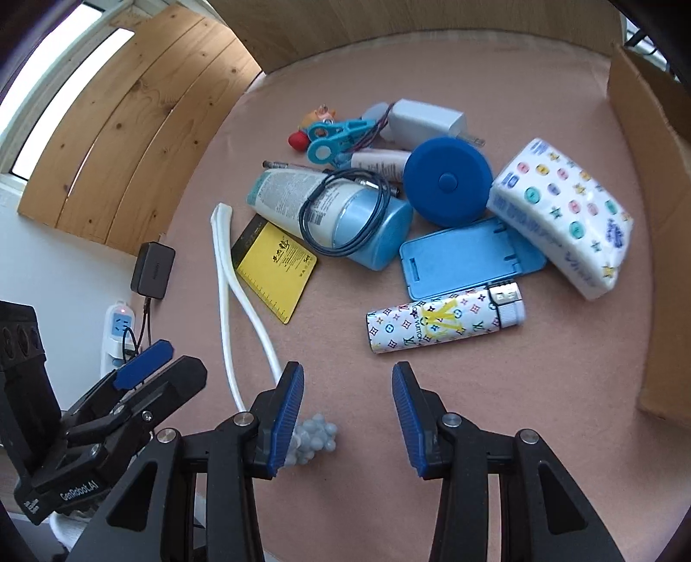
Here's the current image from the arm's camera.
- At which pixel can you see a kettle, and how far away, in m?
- no kettle visible
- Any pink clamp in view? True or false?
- false
- Find a round blue tape measure and give the pixel.
- x=449, y=182
- Depth estimate for the tissue pack, please. Answer in m. No need to be exact.
- 0.08 m
- How far does the blue phone stand at x=467, y=259 sit from pixel x=297, y=310 in m? No need to be exact.
- 0.11 m
- What's the distance to pixel x=264, y=77 from the camera position in m? No need to be exact.
- 0.32 m
- Which of pixel x=340, y=363 and pixel x=188, y=218 is the camera farther from?
- pixel x=188, y=218
